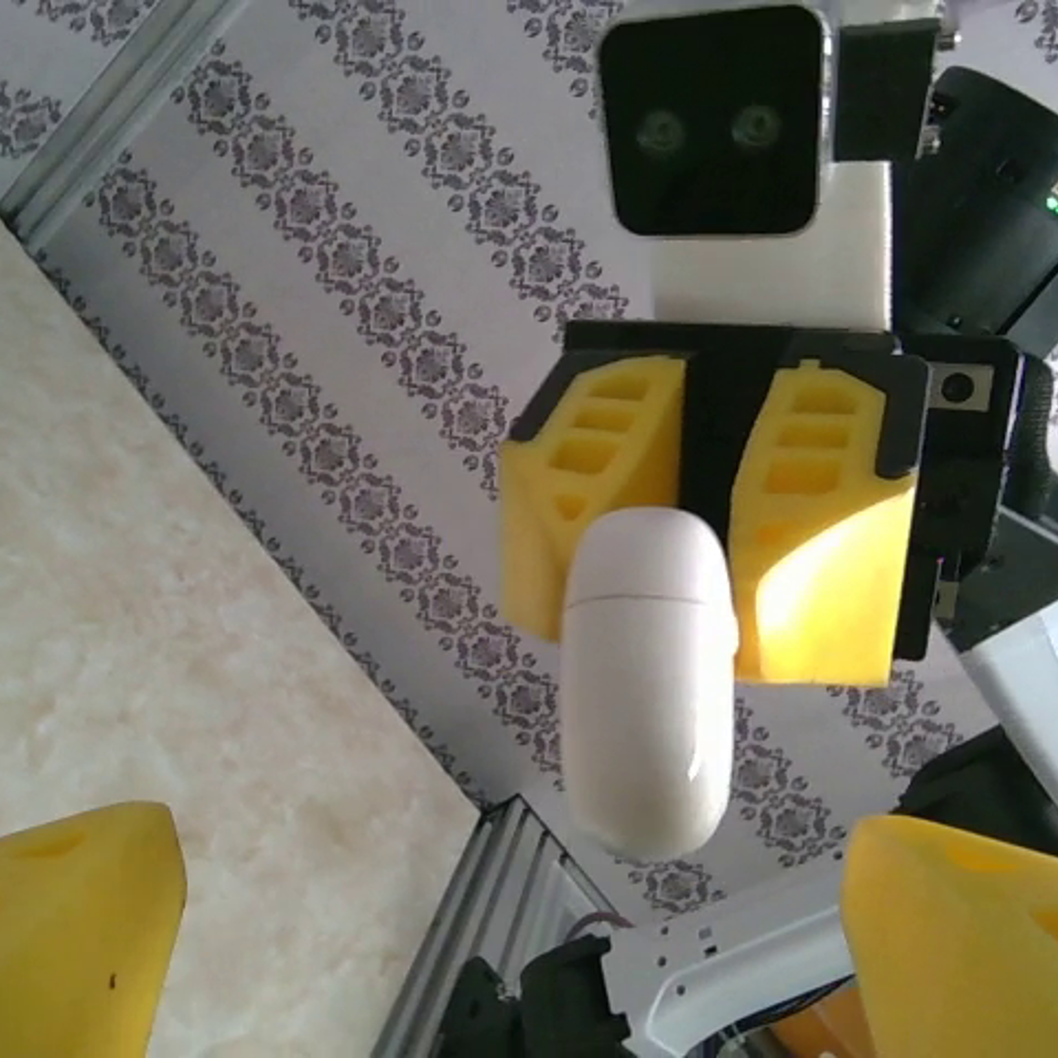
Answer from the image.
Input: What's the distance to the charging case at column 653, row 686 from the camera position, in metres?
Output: 0.10 metres or so.
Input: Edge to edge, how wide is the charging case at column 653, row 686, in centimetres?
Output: Roughly 2 centimetres.
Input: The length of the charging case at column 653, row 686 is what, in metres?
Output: Roughly 0.04 metres at its longest.
